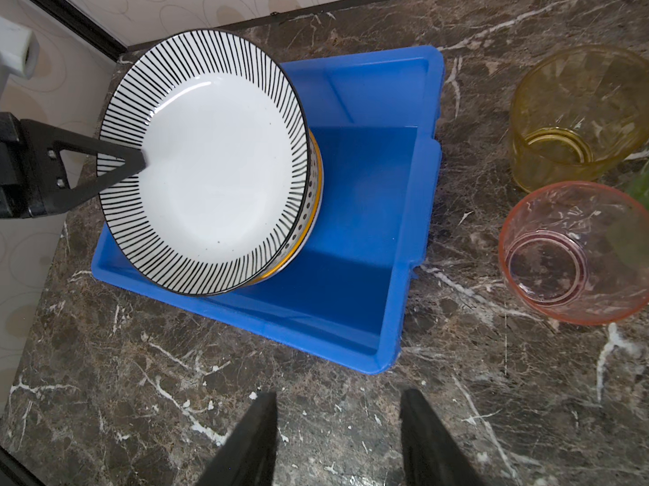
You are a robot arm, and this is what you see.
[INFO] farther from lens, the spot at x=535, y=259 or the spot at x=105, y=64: spot at x=105, y=64
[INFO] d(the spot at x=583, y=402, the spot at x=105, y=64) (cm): 94.7
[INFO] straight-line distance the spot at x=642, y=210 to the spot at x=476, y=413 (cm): 19.0
